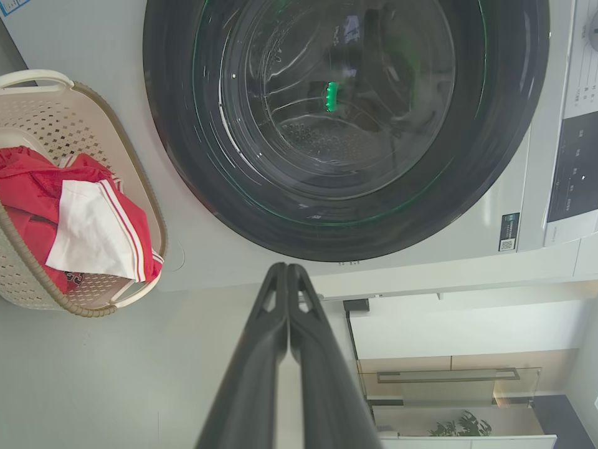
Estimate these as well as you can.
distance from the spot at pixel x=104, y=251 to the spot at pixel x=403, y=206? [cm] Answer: 38.8 cm
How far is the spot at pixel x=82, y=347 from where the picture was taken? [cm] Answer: 42.4 cm
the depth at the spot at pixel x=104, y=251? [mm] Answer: 364 mm
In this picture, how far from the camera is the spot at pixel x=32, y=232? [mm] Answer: 321 mm
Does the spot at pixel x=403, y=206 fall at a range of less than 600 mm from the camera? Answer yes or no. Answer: yes
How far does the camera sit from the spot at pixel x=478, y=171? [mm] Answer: 364 mm
